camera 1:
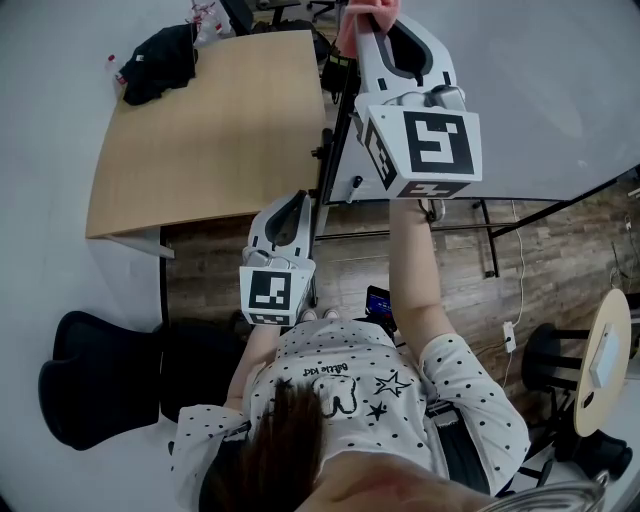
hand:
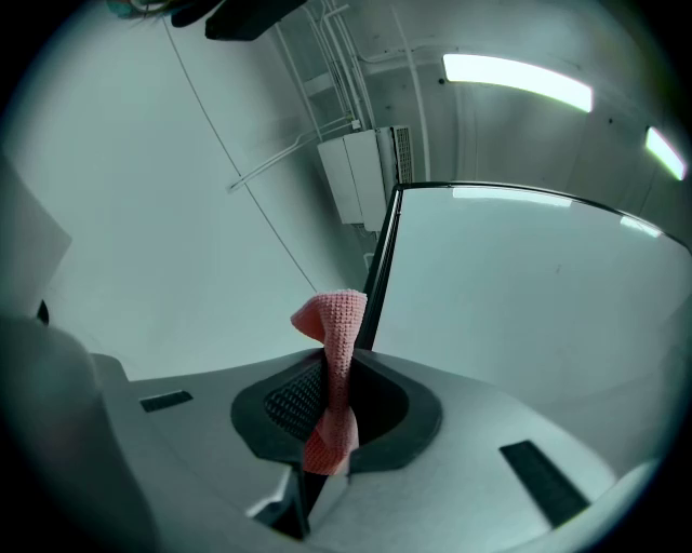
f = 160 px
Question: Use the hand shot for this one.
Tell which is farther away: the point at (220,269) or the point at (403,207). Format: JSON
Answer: {"result": "point at (220,269)"}

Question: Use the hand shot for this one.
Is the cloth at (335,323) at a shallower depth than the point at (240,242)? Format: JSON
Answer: {"result": true}

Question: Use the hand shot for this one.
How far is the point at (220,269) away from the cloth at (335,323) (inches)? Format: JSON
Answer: {"result_in": 40.6}

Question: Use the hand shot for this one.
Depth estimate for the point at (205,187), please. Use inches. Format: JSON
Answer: {"result_in": 27.0}

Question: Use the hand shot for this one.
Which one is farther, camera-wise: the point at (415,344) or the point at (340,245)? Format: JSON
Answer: {"result": "point at (340,245)"}

